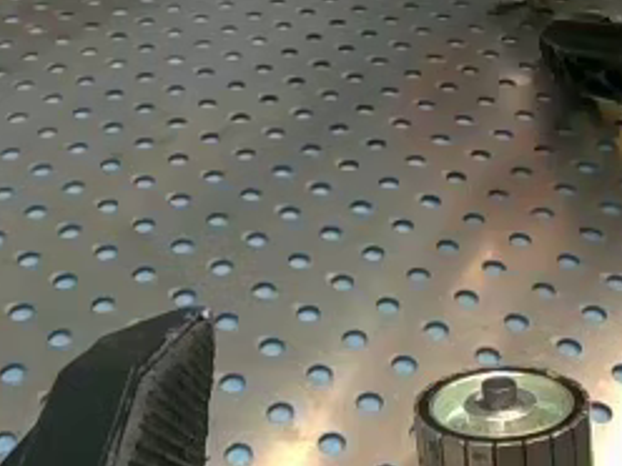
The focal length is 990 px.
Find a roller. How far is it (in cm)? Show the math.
Position in the image: (505, 452)
Endpoints: (417, 454), (590, 454)
Size in pixels = 590 - 417 = 173 px
Actual size ≈ 3.5 cm
Depth = focal length × actual size / size in pixels = 990 × 3.5 / 173 = 20.0 cm
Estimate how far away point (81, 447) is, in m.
0.08
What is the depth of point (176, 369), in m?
0.09
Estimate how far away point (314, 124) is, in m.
0.34
